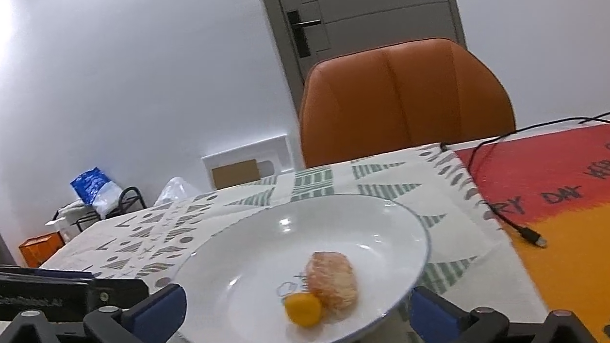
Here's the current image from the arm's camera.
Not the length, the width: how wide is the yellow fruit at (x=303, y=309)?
1.0 in.
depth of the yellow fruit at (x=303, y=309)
9.4 in.
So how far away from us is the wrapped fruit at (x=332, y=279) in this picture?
10.2 in.
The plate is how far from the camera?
13.1 in.
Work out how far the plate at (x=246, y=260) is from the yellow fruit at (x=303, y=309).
4.3 in.
